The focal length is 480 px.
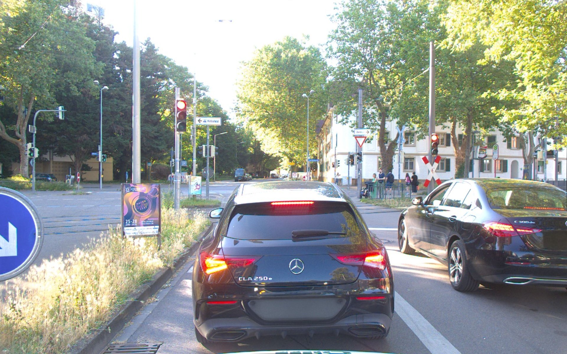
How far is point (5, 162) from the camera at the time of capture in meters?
51.7

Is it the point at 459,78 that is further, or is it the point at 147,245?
the point at 459,78

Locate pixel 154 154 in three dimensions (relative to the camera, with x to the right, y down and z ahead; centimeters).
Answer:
(-1653, -231, 5915)

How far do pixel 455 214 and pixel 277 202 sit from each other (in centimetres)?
359

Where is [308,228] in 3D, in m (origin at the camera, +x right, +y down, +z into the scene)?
(0.16, 0.41, 3.80)

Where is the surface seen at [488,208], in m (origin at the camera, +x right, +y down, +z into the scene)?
(2.49, 0.40, 5.93)

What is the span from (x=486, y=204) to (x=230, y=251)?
3875 millimetres

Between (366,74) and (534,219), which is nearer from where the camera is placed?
(534,219)

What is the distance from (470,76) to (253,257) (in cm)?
3638

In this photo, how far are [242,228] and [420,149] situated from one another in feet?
187

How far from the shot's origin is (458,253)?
20.7 ft

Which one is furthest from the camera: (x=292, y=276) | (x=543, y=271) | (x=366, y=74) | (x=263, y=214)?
(x=366, y=74)

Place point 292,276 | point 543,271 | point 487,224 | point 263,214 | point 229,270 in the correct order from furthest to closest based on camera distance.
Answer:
point 487,224
point 543,271
point 263,214
point 229,270
point 292,276

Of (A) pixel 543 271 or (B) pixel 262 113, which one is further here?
(B) pixel 262 113

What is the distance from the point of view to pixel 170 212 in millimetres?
12715

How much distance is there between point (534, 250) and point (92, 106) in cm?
5453

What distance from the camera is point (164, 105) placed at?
6080 cm

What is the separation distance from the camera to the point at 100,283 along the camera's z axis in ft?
17.5

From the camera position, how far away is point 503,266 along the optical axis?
5.40 meters

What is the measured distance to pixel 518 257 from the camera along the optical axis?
538 cm

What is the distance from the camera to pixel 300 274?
3430mm

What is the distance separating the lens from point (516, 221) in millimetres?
5510

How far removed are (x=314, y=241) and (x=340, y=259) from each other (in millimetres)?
260
